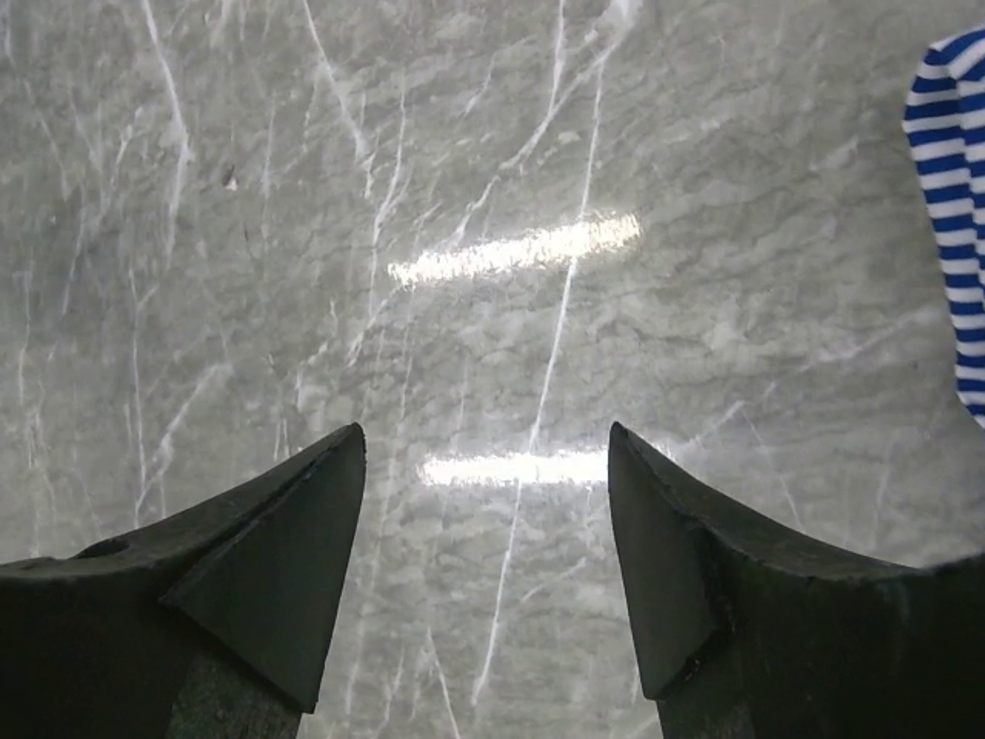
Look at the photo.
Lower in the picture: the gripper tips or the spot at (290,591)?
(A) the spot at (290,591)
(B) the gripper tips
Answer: (A) the spot at (290,591)
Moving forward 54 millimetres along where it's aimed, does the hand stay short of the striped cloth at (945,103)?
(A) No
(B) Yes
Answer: (B) Yes
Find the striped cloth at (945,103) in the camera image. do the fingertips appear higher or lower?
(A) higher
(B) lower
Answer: (B) lower
